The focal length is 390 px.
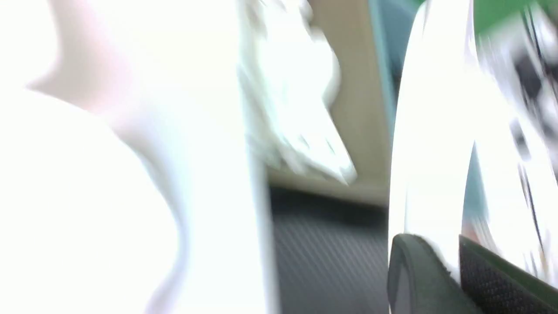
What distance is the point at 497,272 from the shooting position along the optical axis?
0.310 ft

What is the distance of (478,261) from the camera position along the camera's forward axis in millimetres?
99

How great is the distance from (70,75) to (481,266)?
11.34 inches

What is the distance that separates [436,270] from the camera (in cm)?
9.6

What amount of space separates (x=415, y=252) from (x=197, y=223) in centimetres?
22.1

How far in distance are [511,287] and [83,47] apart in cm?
30.7

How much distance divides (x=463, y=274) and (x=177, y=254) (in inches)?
8.90

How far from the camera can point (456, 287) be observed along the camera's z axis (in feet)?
0.295

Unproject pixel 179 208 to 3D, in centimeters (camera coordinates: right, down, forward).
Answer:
(-7.8, 3.6, 30.3)

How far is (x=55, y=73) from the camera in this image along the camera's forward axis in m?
0.281

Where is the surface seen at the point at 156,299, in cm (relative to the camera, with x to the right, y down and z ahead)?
(-8.5, 9.4, 26.9)

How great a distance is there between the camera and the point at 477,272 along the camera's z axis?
0.096m

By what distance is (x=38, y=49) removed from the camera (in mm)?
282

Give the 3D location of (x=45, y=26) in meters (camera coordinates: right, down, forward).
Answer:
(-0.171, -0.099, 0.287)

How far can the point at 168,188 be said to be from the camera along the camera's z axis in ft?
0.993

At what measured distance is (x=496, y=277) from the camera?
0.094 meters

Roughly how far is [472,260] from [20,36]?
314mm

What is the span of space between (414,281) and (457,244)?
1.7 centimetres
